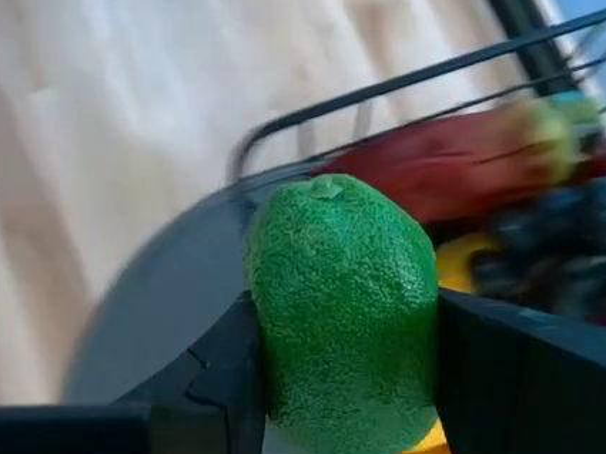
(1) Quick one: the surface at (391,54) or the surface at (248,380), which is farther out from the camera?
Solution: For the surface at (248,380) versus the surface at (391,54), the deeper object is the surface at (391,54).
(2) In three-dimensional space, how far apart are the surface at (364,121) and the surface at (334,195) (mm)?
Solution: Measured in 3D, the distance from the surface at (364,121) to the surface at (334,195) is 230 millimetres.
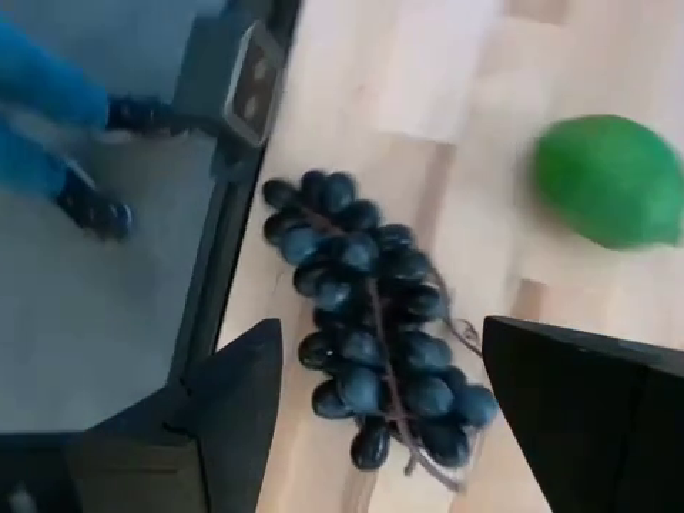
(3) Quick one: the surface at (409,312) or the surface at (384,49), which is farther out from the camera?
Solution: For the surface at (384,49) versus the surface at (409,312), the deeper object is the surface at (384,49).
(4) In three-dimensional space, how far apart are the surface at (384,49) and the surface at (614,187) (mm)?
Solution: Measured in 3D, the distance from the surface at (384,49) to the surface at (614,187) is 128 millimetres.
